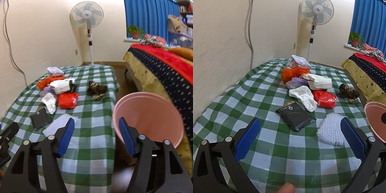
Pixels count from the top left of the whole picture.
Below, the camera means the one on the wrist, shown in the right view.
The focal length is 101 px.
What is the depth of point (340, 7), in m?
1.093
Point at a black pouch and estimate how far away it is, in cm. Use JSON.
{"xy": [295, 117], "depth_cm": 23.8}
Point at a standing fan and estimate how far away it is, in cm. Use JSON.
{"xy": [316, 15], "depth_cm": 101.1}
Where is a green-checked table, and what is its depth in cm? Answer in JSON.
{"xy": [261, 159], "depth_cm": 13.8}
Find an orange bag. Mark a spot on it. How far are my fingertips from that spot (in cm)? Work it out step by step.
Where the fingertips would meet: at (300, 116), depth ~ 13.1 cm
Orange bag: at (292, 74), depth ~ 32.5 cm
Ahead = object depth - fingertip depth = 32.5 - 13.1 = 19.4 cm
Right of the fingertips ~ -2.8 cm
Down from the fingertips ~ -8.6 cm
Straight-line distance = sqrt(ahead**2 + right**2 + down**2) = sqrt(19.4**2 + (-2.8)**2 + (-8.6)**2) = 21.4 cm
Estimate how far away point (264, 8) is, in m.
0.332
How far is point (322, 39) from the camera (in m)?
1.422
